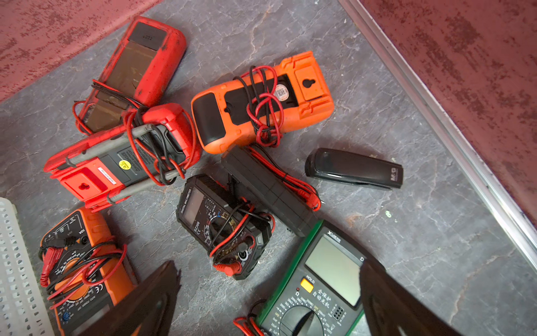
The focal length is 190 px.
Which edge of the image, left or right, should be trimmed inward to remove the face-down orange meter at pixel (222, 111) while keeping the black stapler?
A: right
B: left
B: left
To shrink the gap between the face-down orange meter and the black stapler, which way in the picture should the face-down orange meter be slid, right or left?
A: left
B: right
B: right
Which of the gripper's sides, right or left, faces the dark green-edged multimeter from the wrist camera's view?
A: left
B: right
B: right
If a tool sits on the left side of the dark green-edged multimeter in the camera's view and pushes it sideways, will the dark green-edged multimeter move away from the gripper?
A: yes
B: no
A: yes
